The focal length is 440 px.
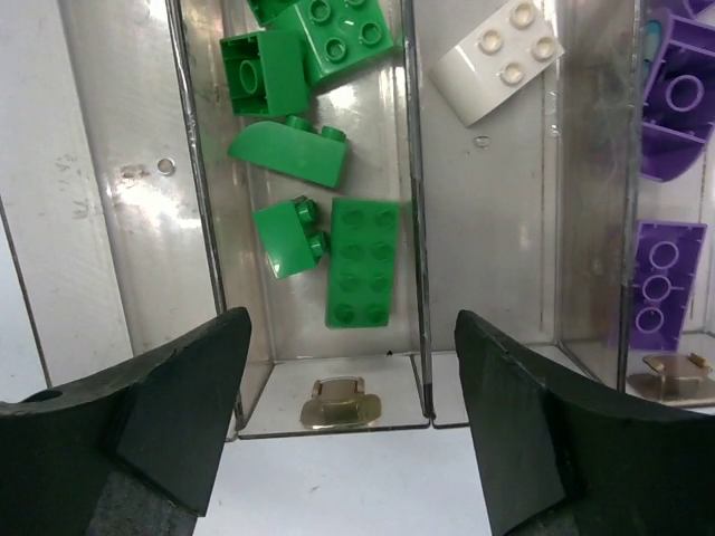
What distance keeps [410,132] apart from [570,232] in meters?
0.110

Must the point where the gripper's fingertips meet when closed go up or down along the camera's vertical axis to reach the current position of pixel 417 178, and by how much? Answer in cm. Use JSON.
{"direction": "up", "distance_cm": 5.1}

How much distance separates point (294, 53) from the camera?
0.580 ft

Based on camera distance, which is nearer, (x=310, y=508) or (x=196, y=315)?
(x=196, y=315)

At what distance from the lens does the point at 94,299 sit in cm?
23.6

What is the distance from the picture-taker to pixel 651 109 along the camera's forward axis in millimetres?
174

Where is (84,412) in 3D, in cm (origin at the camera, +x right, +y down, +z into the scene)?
(-4.3, 2.2, 6.6)

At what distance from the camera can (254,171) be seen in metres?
0.219

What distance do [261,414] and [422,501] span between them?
0.133 m

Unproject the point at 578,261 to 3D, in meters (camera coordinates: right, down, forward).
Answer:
(0.103, -0.002, 0.213)

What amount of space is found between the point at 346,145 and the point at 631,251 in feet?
0.437

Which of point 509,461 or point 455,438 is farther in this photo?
point 455,438

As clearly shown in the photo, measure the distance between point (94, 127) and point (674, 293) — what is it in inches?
11.48

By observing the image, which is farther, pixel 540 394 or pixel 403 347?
pixel 403 347

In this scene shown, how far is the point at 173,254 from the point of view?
229 millimetres

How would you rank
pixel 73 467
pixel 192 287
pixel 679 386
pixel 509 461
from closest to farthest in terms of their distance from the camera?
pixel 73 467 → pixel 509 461 → pixel 679 386 → pixel 192 287

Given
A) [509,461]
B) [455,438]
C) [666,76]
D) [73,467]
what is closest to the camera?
[73,467]

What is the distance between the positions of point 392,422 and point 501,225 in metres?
0.112

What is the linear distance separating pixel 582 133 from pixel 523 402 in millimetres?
157

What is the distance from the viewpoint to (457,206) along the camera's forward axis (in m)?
0.222

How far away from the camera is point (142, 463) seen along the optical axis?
3.21 inches

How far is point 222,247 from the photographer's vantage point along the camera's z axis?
0.176m

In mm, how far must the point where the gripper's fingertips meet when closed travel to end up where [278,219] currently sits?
66

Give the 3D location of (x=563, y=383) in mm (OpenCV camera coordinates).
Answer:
(38, 23, 84)

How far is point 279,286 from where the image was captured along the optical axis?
23.3 cm

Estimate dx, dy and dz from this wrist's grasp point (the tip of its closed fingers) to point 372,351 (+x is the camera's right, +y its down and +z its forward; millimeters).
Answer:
(9, 29, 92)

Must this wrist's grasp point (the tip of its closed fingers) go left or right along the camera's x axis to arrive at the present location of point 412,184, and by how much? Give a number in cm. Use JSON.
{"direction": "right", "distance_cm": 2.2}
